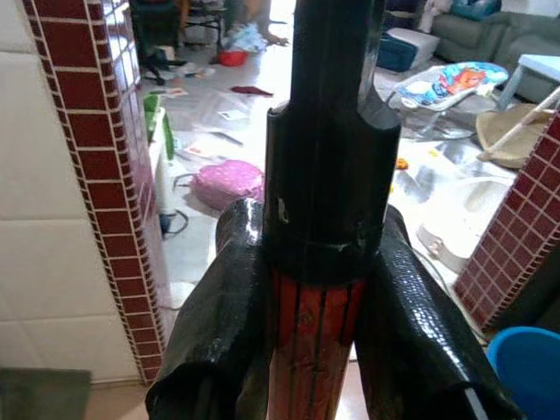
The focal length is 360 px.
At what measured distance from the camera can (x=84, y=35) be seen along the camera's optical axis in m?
0.35

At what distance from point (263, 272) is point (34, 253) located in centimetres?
58.9

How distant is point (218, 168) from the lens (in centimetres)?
131.9

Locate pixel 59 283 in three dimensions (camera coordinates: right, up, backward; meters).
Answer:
(-0.353, -0.117, -0.578)

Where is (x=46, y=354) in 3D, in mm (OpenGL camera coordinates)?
(-463, -287, -719)

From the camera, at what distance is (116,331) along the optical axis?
2.245 feet

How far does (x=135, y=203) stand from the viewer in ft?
1.63

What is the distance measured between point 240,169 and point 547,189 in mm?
912

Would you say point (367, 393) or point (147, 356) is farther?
point (147, 356)

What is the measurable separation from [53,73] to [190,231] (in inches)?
34.34

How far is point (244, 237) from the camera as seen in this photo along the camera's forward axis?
0.241 ft

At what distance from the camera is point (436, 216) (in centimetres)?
125.1

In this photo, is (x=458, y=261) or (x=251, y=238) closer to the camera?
(x=251, y=238)

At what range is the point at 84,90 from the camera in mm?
386

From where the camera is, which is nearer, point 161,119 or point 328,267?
point 328,267

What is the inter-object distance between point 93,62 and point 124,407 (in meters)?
0.72

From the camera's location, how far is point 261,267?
6.7 cm
